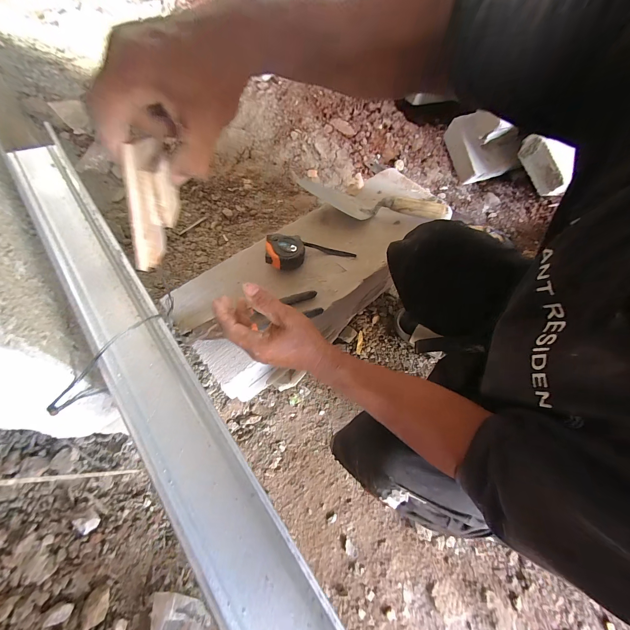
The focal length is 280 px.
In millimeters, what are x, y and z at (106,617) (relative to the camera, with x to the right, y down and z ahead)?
(-342, 496, 464)

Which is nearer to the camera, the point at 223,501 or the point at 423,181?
the point at 223,501

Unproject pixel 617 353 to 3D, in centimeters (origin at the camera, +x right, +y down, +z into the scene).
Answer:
(21.6, 2.7, 20.2)

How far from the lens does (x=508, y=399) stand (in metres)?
0.306

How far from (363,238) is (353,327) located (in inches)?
9.06

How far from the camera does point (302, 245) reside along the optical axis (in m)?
0.510

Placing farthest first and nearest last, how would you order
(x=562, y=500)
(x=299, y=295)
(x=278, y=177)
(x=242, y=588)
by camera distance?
(x=278, y=177) → (x=299, y=295) → (x=242, y=588) → (x=562, y=500)

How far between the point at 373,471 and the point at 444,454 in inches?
3.77

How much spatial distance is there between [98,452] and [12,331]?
404 millimetres

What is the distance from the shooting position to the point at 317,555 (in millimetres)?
501

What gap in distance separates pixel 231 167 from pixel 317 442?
2.905 ft

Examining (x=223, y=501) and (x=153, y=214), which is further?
(x=223, y=501)

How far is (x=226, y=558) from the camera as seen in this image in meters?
0.249

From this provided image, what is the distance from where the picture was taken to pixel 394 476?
0.328 m

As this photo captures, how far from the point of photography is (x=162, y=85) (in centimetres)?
17.6

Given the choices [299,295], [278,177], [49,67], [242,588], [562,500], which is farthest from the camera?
[49,67]

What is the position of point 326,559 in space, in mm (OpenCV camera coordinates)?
(20, 434, 503)

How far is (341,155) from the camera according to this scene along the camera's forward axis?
94.8cm

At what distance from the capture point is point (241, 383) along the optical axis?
19.33 inches

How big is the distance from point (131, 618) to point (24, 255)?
588 mm

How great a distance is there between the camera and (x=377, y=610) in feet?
1.604

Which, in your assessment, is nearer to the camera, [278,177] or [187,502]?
[187,502]

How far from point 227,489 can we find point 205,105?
326 mm
